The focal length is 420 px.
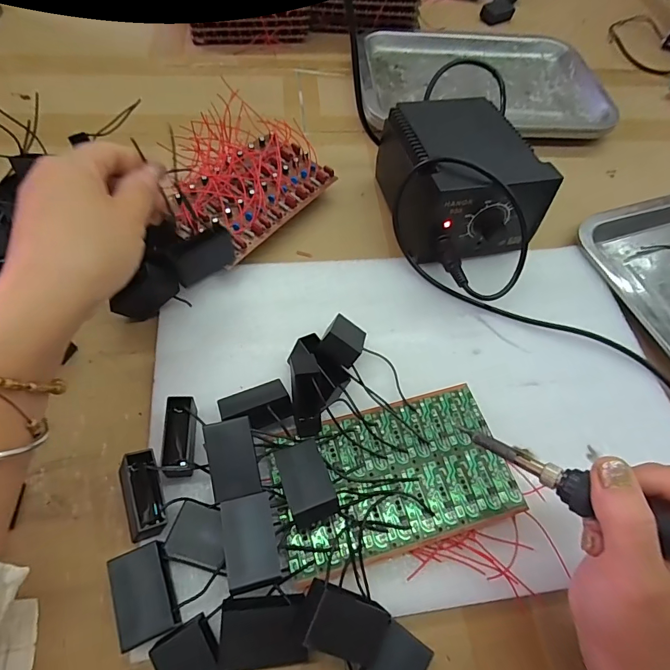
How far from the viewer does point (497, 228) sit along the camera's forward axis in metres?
0.369

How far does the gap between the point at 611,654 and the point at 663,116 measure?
2.201ft

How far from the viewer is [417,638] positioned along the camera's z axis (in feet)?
0.830

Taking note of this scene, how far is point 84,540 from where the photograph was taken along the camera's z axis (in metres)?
0.272

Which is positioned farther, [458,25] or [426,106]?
[458,25]

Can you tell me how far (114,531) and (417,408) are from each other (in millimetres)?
224

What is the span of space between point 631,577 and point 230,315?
0.302 metres

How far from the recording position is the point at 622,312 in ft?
1.245

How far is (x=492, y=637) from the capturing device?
25.7 cm

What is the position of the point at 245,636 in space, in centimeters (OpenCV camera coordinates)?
(-4.9, 16.5, 22.8)

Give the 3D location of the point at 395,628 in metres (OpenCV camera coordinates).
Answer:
(0.035, 0.172, 0.244)

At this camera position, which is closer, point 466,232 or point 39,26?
point 466,232

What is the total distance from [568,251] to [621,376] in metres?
0.133

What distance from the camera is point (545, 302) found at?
41.3cm

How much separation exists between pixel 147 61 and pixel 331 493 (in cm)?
62.5

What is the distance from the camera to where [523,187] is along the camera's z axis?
34.4cm

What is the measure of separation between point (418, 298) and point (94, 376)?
275 millimetres

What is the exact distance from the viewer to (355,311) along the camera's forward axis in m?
0.358

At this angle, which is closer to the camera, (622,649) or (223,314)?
(622,649)

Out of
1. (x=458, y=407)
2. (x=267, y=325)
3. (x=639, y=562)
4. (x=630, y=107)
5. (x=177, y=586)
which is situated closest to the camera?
(x=639, y=562)

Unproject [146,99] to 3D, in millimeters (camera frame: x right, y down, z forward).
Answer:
(-232, -289, 511)

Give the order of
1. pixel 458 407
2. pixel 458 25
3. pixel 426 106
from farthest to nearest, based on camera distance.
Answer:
1. pixel 458 25
2. pixel 426 106
3. pixel 458 407

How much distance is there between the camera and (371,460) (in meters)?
0.290
